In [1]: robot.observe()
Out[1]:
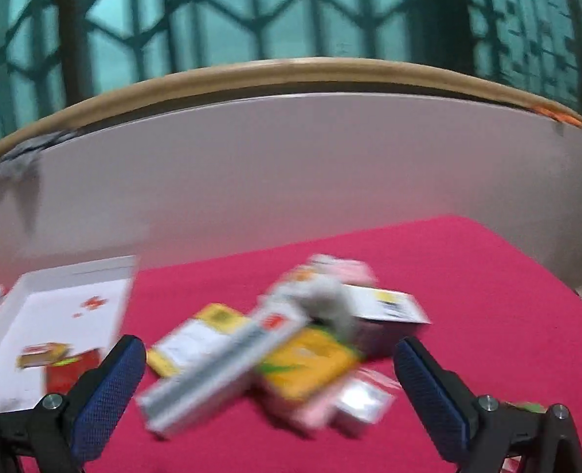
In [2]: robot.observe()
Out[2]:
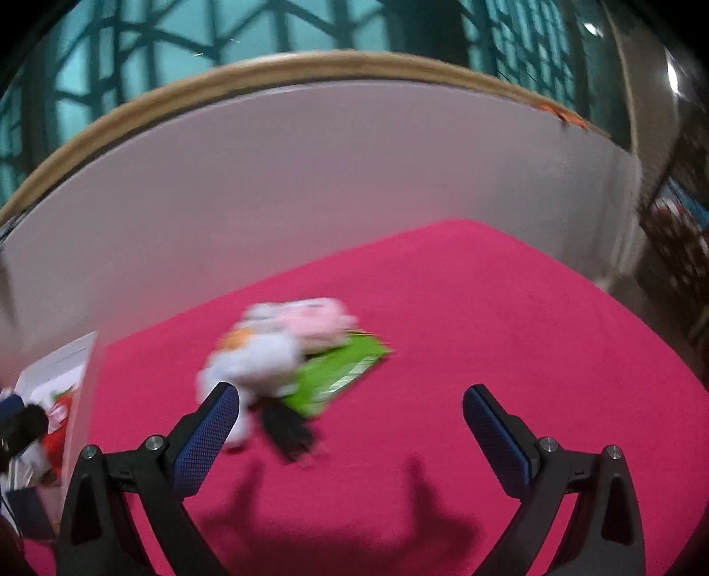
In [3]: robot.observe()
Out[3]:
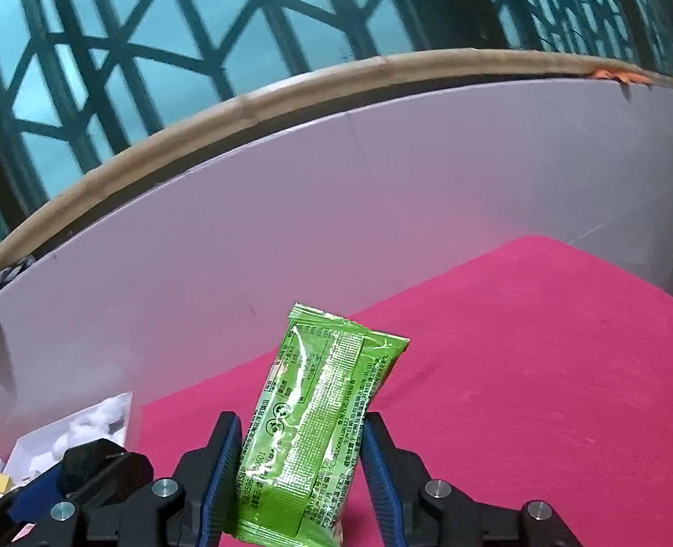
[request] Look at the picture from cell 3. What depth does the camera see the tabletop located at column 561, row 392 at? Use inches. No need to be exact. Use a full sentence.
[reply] The camera's distance to the tabletop located at column 561, row 392 comes out to 10 inches.
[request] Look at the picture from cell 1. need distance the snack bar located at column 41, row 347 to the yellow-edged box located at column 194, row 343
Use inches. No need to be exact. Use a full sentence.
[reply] The straight-line distance between the snack bar located at column 41, row 347 and the yellow-edged box located at column 194, row 343 is 9 inches.
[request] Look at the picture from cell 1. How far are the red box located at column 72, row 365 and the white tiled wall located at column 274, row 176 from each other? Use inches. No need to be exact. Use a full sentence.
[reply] The Euclidean distance from the red box located at column 72, row 365 to the white tiled wall located at column 274, row 176 measures 15 inches.
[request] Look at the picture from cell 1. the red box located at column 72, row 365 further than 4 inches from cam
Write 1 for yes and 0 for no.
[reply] 1
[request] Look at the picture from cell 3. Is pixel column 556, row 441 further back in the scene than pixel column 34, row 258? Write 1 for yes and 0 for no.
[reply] 0
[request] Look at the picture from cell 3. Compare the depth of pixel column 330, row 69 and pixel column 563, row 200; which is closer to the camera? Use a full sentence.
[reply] Depth-wise, of pixel column 330, row 69 and pixel column 563, row 200, the nearer is pixel column 330, row 69.
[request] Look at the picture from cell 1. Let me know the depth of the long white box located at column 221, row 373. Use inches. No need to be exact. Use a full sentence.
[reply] Relative to the camera, the long white box located at column 221, row 373 sits at a depth of 9 inches.
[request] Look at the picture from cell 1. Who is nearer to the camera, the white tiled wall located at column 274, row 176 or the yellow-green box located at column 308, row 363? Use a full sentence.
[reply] Between the yellow-green box located at column 308, row 363 and the white tiled wall located at column 274, row 176, the nearer to the camera turns out to be the yellow-green box.
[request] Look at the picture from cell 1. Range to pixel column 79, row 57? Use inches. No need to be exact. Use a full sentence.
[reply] Pixel column 79, row 57 appears at a camera distance of 15 inches.
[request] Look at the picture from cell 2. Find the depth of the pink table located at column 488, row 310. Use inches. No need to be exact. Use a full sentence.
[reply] The estimated depth of the pink table located at column 488, row 310 from the camera is 10 inches.
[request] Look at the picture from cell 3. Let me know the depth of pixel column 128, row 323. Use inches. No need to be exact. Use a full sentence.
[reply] Looking through the camera, pixel column 128, row 323 is about 15 inches away.
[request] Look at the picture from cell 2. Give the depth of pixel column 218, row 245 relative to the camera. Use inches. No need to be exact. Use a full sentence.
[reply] The camera sees pixel column 218, row 245 at a depth of 12 inches.
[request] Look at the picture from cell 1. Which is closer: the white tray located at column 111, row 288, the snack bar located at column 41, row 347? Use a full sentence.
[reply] Measured from the camera, the closer of the white tray located at column 111, row 288 and the snack bar located at column 41, row 347 is the snack bar.
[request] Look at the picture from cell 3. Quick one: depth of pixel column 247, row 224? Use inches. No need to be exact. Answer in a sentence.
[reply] The camera's distance to pixel column 247, row 224 comes out to 16 inches.
